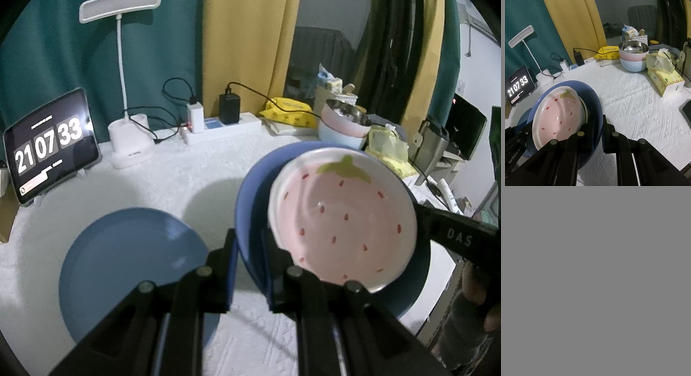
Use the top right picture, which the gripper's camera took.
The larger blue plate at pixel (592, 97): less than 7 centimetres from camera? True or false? False.
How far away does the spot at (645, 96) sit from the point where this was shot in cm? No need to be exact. 24
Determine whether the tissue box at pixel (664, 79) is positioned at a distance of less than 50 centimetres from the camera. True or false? True.
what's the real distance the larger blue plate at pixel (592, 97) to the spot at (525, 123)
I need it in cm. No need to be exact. 16
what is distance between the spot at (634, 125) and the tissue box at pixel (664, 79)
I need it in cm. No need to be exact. 16
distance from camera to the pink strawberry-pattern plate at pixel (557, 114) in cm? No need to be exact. 17
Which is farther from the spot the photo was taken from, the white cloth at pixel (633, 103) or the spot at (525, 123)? white cloth at pixel (633, 103)
